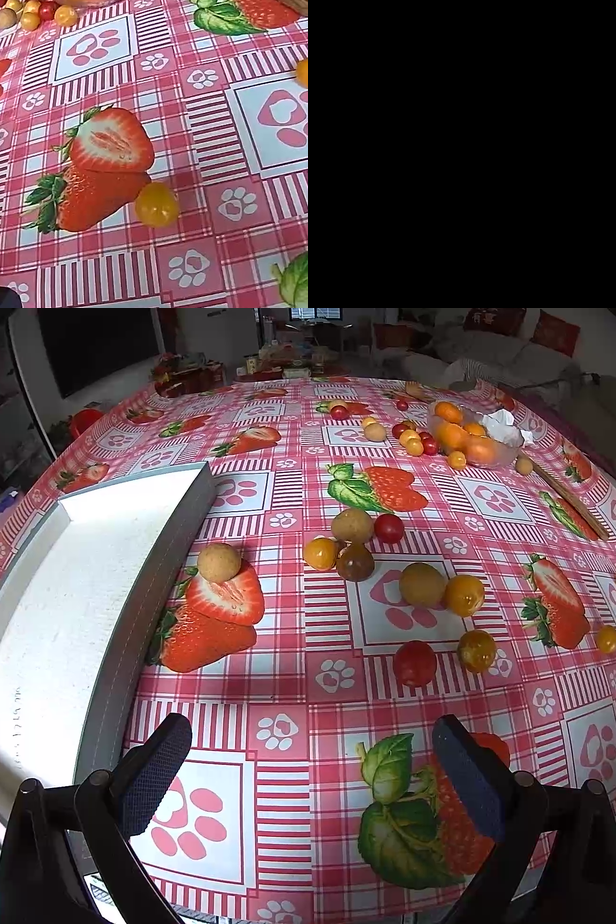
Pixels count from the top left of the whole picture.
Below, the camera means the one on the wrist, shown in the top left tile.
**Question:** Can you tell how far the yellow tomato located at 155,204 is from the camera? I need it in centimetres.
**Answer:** roughly 16.9 centimetres

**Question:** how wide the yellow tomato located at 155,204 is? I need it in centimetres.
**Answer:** roughly 2.2 centimetres

